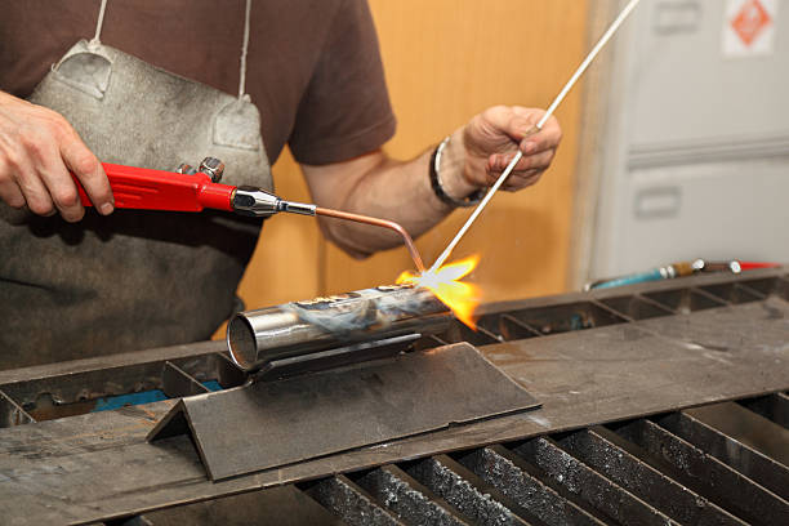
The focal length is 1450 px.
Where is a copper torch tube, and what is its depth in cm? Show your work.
Pixel: (377, 224)
Opposite edges: (316, 206), (423, 263)
Span in pixels = sqrt((423 - 316)^2 + (263 - 206)^2) = 121 px
Real span: about 10.2 cm
Distance from the camera = focal length * real span / span in pixels = 1450 * 10.2 / 121 = 122.2 cm
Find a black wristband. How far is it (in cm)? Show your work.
Pixel: (440, 187)
Opposite edges: (431, 156), (466, 206)
Span in pixels = sqrt((466 - 431)^2 + (206 - 156)^2) = 61 px
Real span: about 6.4 cm
Distance from the camera = focal length * real span / span in pixels = 1450 * 6.4 / 61 = 152.1 cm
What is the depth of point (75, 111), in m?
1.348
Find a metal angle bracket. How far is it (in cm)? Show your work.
Pixel: (340, 409)
Opposite edges: (151, 440), (515, 382)
Span in pixels = sqrt((515 - 151)^2 + (440 - 382)^2) = 369 px
Real span: about 27.7 cm
Distance from the camera = focal length * real span / span in pixels = 1450 * 27.7 / 369 = 108.8 cm
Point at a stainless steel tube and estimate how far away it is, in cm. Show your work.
Pixel: (333, 322)
Opposite edges: (227, 340), (441, 304)
Span in pixels = sqrt((441 - 227)^2 + (340 - 304)^2) = 217 px
Real span: about 16.4 cm
Distance from the camera = focal length * real span / span in pixels = 1450 * 16.4 / 217 = 109.6 cm
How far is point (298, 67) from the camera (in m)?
1.484
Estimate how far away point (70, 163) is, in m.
1.180
